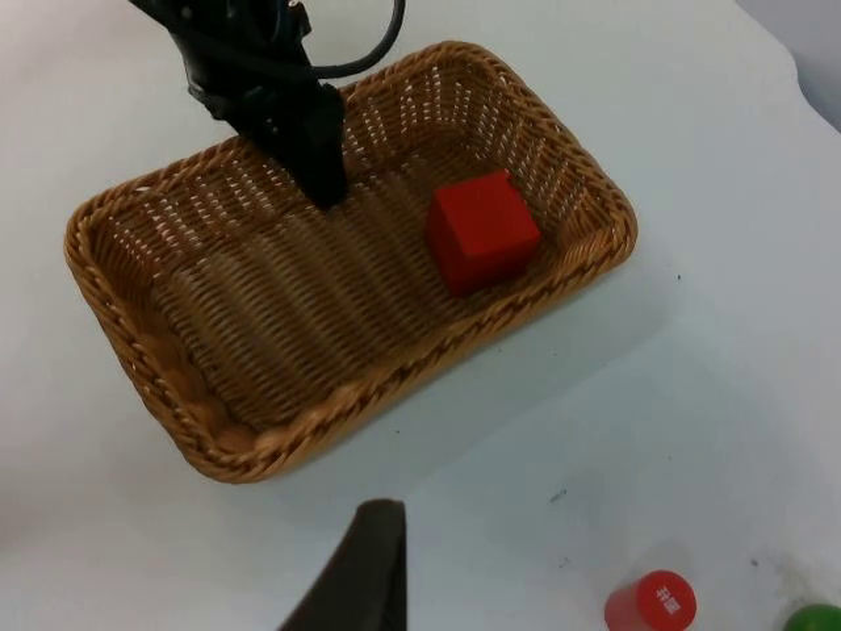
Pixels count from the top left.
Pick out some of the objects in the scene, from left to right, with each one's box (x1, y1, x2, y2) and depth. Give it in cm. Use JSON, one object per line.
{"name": "brown wicker basket", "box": [66, 42, 636, 482], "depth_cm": 48.3}
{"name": "red cube", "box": [427, 171, 540, 296], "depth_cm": 45.9}
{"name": "red cylinder", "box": [604, 571, 696, 631], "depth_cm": 38.1}

